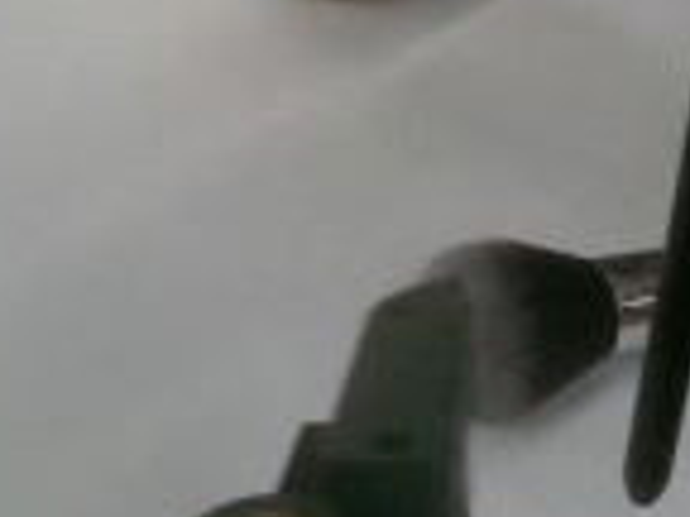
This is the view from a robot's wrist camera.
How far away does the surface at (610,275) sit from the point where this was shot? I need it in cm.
~20.1 cm
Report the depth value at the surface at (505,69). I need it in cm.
~30.0 cm
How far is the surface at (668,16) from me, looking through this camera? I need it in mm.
~332 mm
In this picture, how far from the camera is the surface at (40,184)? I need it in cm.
~24.5 cm
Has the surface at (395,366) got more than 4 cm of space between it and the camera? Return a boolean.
true
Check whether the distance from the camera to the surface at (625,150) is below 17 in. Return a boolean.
true
